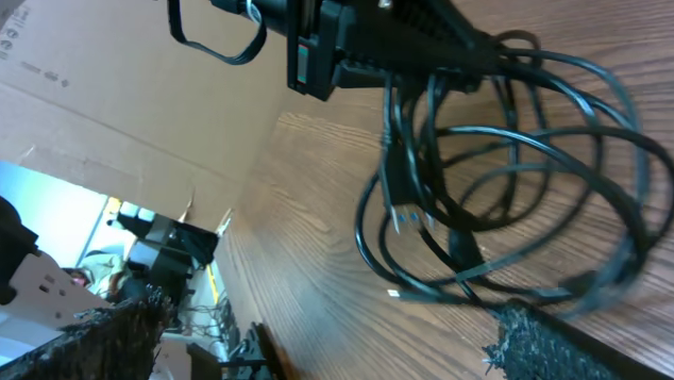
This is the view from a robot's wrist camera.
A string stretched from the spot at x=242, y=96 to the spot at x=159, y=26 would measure 230 millimeters.
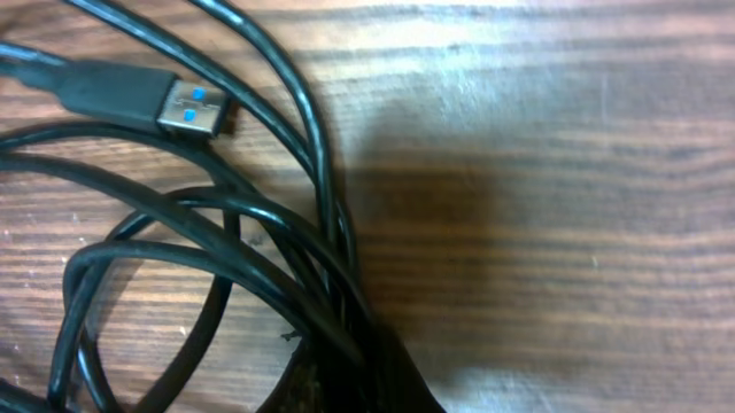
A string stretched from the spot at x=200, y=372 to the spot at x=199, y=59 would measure 88 millimeters.
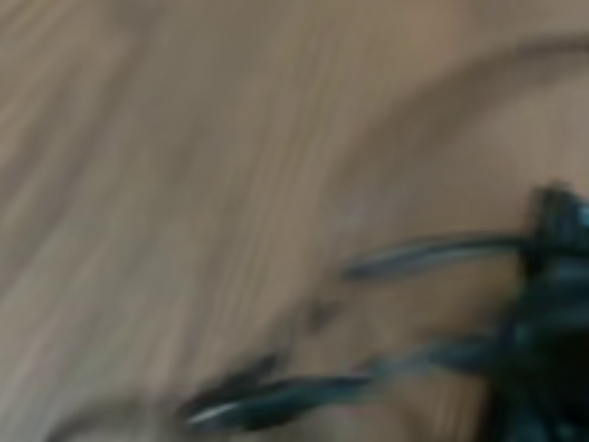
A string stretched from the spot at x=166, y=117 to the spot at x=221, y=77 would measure 49 millimeters.
